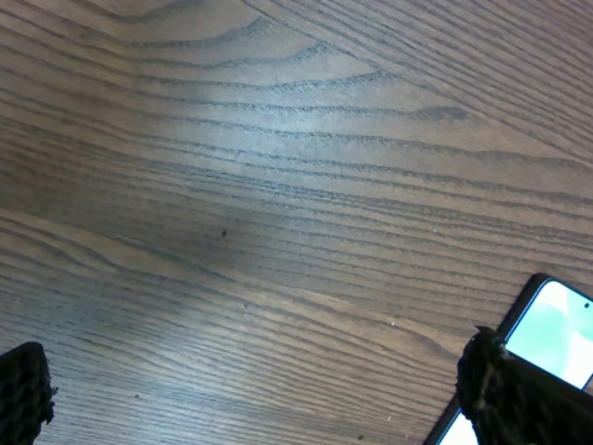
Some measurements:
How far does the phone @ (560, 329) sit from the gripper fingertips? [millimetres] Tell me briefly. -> Around 242 millimetres to the phone @ (560, 329).
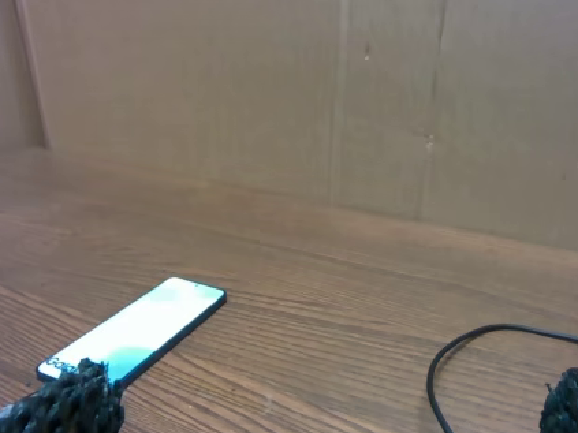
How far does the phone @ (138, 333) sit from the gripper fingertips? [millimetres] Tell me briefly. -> Around 348 millimetres to the phone @ (138, 333).
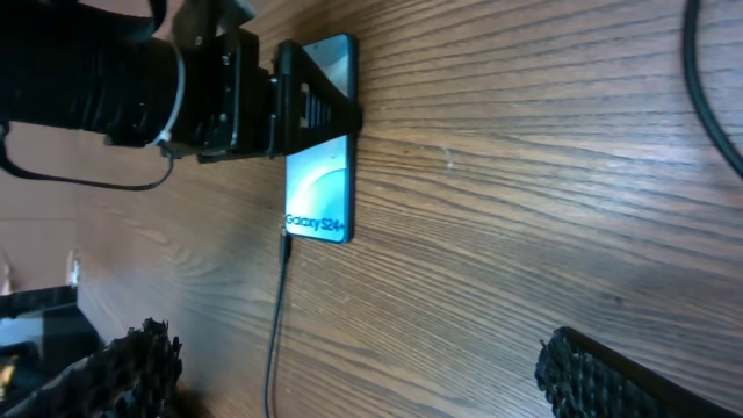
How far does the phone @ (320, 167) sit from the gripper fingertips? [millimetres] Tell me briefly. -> Around 213 millimetres to the phone @ (320, 167).
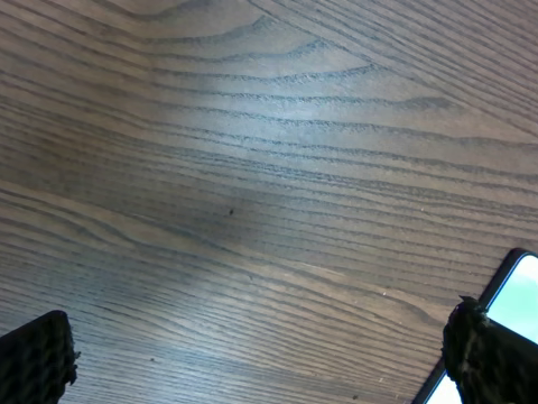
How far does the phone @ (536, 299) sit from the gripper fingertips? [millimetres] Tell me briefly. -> Around 243 millimetres to the phone @ (536, 299).
